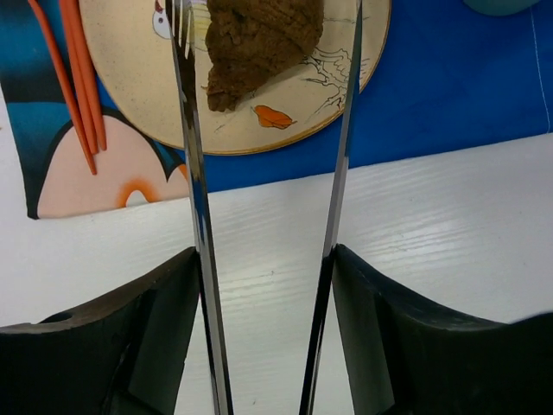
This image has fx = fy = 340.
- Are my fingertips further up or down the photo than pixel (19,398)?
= up
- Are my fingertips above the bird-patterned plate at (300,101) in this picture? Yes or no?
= no
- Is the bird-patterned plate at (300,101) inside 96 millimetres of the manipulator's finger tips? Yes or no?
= no
